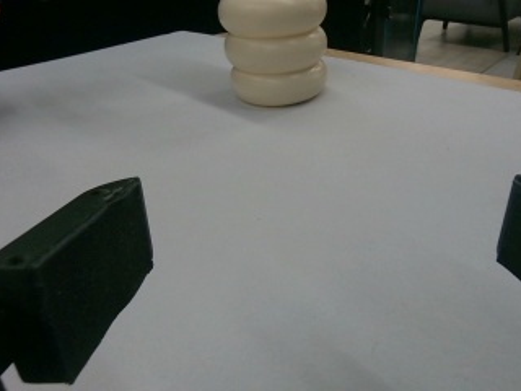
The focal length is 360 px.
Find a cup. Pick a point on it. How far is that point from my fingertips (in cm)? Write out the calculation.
Where the fingertips would meet: at (327, 215), depth ≈ 11.2 cm
Cup: at (275, 51), depth ≈ 32.2 cm
Forward = object depth - fingertip depth = 32.2 - 11.2 = 21.0 cm
Right of the fingertips ≈ -3.0 cm
Down from the fingertips ≈ -13.7 cm
Straight-line distance = √(forward² + right² + down²) = √(21.0² + (-3.0)² + (-13.7)²) = 25.3 cm
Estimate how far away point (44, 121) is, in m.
0.354
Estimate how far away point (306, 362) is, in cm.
14.2
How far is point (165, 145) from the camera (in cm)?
30.0
